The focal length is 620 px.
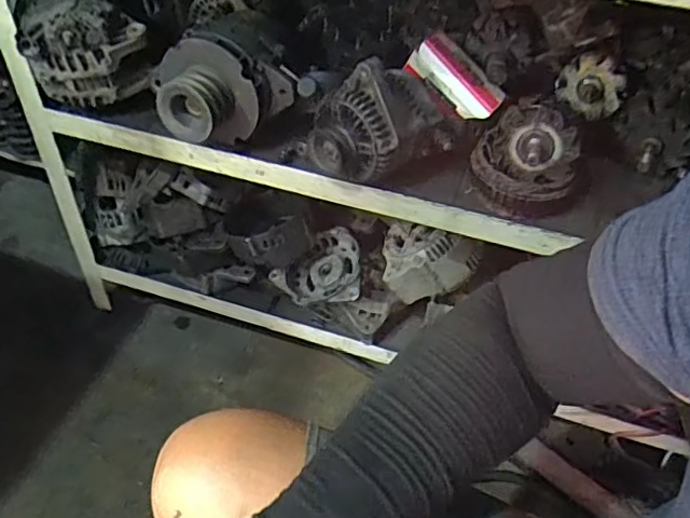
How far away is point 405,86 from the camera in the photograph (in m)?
0.766

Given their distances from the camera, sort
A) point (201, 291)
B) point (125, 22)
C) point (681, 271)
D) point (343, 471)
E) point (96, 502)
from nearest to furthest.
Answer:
point (681, 271) → point (343, 471) → point (125, 22) → point (96, 502) → point (201, 291)

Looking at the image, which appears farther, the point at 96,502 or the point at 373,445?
the point at 96,502

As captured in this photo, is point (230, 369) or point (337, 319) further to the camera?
point (230, 369)

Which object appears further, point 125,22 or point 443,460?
point 125,22

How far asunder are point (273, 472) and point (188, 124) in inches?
20.09

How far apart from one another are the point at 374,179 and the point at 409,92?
117 mm

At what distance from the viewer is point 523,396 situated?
0.388m

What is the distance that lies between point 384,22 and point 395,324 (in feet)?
1.608

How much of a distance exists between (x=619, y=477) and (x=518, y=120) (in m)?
0.620

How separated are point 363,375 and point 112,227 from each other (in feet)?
1.698

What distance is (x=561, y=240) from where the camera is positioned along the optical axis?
30.26 inches

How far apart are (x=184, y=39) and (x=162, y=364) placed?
1.986ft

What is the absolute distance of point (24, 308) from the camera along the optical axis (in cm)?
125.9

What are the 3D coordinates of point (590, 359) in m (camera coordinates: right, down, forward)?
(0.144, 0.059, 0.367)

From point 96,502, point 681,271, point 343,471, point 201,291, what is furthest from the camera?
point 201,291

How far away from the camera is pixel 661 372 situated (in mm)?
313

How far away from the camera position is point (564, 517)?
0.941m

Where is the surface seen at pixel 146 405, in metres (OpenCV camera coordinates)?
(-0.352, 0.258, 1.105)

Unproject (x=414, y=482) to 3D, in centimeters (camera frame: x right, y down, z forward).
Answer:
(4.0, 13.0, 36.2)

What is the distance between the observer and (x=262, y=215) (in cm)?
105.5

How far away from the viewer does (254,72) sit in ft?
2.624

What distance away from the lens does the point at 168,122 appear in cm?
81.7
